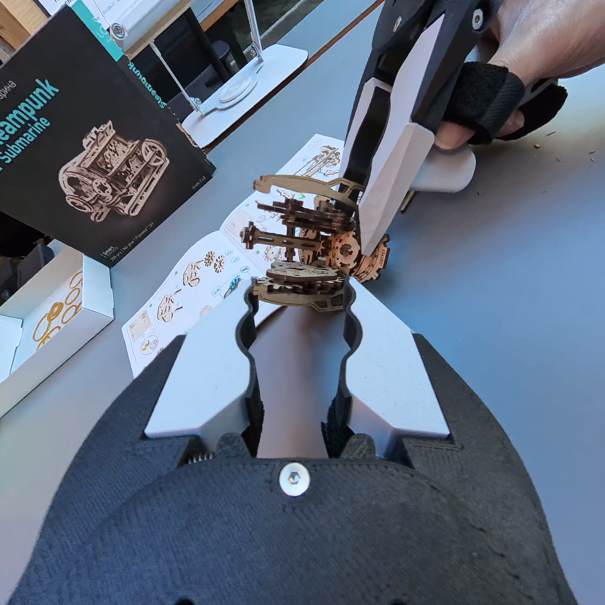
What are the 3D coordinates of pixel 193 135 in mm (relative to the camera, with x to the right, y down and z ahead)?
(-185, -282, 430)

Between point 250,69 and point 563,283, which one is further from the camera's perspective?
point 250,69

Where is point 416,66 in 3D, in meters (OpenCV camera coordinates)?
(0.052, -0.107, 0.115)

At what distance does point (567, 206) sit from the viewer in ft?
0.480

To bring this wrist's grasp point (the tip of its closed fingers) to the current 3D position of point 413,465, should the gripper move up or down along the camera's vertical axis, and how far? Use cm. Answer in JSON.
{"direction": "down", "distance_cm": 5.0}

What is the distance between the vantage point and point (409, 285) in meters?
0.166

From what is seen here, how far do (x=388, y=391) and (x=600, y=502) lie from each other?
0.345 feet

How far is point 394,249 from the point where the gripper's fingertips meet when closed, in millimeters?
76

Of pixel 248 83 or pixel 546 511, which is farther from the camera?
pixel 248 83

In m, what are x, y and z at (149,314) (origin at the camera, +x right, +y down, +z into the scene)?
(-0.161, 0.013, 0.268)

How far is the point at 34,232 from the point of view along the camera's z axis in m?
1.516

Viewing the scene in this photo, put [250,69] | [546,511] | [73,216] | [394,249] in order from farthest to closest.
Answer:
[250,69] → [73,216] → [394,249] → [546,511]

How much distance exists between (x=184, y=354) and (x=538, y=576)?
0.305 ft

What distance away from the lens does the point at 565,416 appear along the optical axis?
11.0cm

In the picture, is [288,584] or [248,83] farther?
[248,83]

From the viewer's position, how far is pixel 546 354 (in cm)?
12.2

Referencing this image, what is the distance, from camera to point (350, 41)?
0.349 metres

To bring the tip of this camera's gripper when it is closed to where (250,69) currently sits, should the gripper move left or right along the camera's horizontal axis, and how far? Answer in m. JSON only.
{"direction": "left", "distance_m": 0.089}

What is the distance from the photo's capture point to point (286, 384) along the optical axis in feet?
0.560

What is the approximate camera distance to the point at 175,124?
0.948 ft

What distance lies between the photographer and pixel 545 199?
0.502 ft

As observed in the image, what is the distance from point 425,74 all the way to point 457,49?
0.012 m

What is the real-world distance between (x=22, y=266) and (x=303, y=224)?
0.584 meters

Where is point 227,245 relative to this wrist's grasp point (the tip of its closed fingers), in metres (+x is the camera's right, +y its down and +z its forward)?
(-0.075, -0.044, 0.106)

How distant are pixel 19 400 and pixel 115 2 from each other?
453 millimetres

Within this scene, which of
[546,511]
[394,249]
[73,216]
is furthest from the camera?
[73,216]

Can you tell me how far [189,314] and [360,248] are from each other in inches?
6.72
